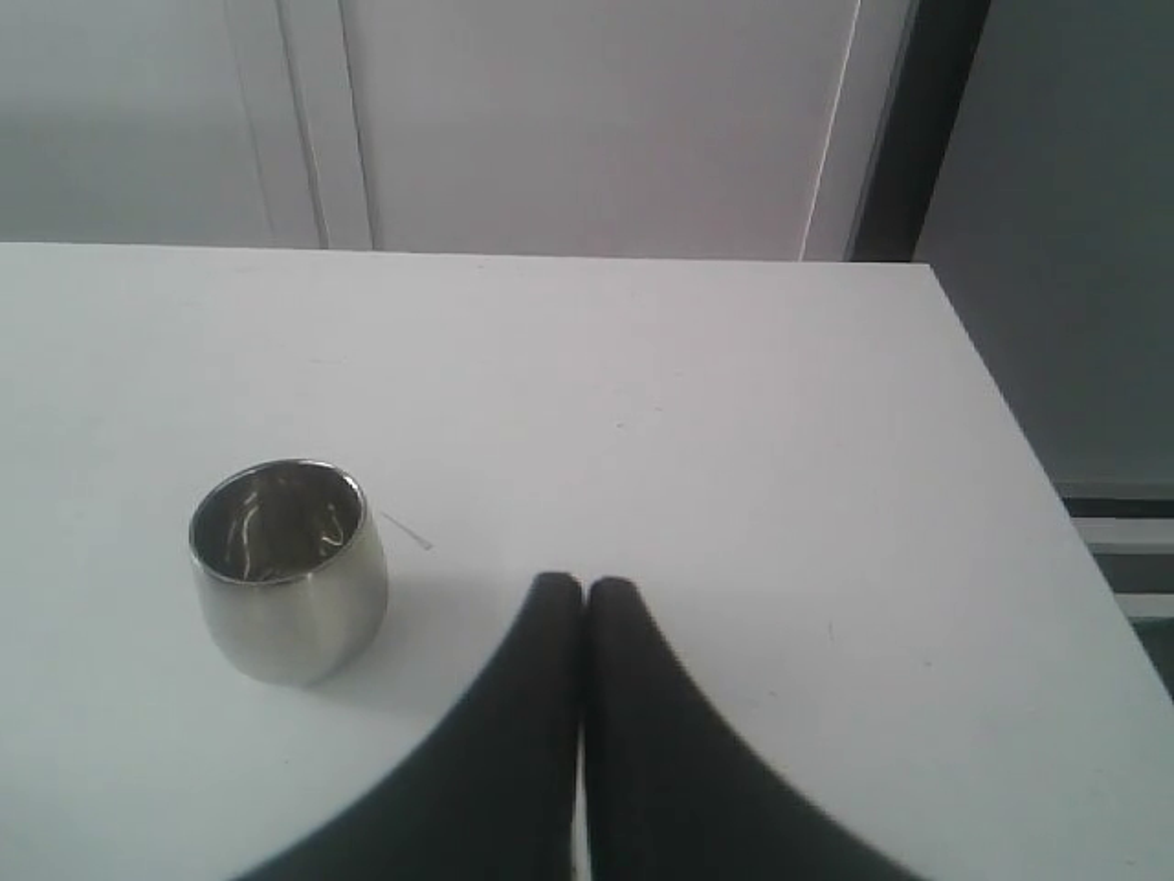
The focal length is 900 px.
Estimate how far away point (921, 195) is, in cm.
97.5
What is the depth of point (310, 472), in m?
0.393
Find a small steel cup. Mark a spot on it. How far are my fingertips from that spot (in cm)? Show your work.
Where the fingertips would meet: pixel (580, 643), depth ≈ 12.0 cm
Small steel cup: pixel (287, 555), depth ≈ 40.6 cm
Forward = object depth - fingertip depth = 40.6 - 12.0 = 28.6 cm
Right of the fingertips ≈ -13.3 cm
Down from the fingertips ≈ 3.6 cm
Distance = sqrt(forward^2 + right^2 + down^2) = sqrt(28.6^2 + (-13.3)^2 + 3.6^2) = 31.7 cm
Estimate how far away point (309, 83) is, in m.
1.035
